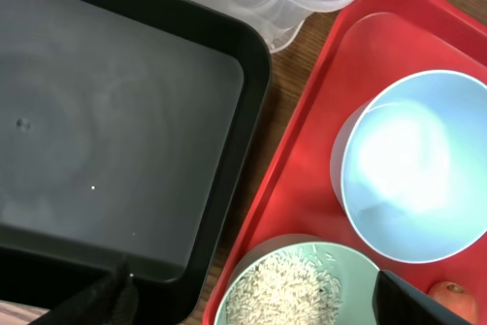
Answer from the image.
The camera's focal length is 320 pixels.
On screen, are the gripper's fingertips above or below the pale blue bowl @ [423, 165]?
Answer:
The gripper's fingertips appear below the pale blue bowl @ [423, 165] in the image.
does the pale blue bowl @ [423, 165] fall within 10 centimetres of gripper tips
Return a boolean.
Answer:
false
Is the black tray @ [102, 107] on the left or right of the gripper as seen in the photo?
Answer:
Left, judging by the image.
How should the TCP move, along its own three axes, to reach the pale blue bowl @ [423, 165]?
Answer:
Move 13.0 centimetres right, 2.7 centimetres down and 15.0 centimetres forward.
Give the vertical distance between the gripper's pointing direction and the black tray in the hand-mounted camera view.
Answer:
2.3 centimetres up in the wrist view.
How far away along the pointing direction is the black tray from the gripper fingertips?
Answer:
Looks like 13.1 centimetres.
